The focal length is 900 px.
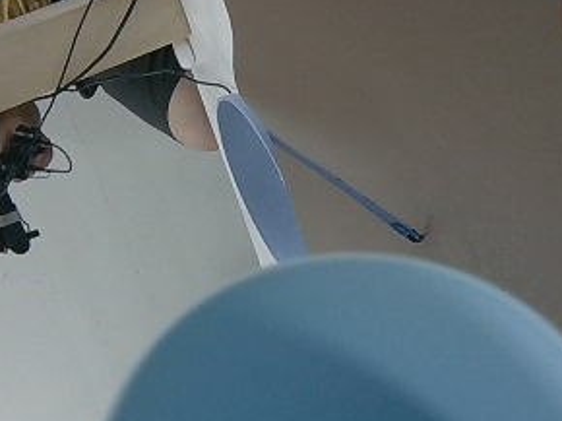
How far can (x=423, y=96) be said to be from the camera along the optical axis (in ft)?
1.356

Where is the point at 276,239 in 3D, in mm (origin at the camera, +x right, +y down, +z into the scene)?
(-5, 29, 900)

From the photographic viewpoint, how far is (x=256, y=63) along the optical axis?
2.078 ft

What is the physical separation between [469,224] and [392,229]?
0.106 meters

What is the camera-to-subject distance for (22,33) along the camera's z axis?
1.176 m

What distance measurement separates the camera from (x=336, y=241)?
0.655 metres

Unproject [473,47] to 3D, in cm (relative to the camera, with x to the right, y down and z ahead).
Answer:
(7.6, -6.4, 35.1)

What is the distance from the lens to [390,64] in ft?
1.417

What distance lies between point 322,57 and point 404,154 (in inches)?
3.30

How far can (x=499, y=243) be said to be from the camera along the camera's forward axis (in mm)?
409

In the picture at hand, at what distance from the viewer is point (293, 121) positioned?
0.619 m

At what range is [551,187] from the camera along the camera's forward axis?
346 millimetres

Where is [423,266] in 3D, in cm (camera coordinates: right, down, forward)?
(3.1, 1.2, 19.9)

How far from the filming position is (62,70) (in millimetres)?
1133

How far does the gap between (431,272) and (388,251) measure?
36.3 centimetres
